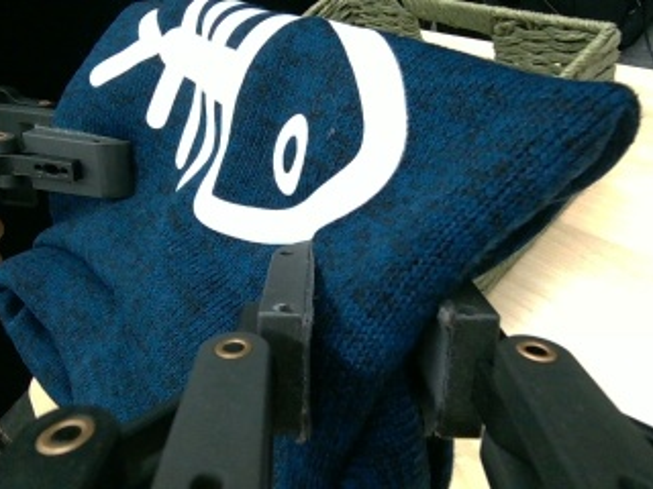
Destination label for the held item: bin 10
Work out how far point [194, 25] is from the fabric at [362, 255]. around 130 mm
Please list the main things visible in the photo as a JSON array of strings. ["blue knitted fabric with a fish-skeleton design", "green woven basket", "light wooden surface", "dark gripper jaws", "dark mechanical part at the left edge"]
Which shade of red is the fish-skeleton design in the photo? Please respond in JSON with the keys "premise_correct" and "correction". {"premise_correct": false, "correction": "The fish-skeleton design is white, not red."}
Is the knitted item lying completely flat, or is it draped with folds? Draped with folds
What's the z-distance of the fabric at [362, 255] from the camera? around 88 mm
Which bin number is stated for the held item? Bin 10
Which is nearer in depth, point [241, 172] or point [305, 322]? point [305, 322]
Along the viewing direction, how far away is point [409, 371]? around 88 mm
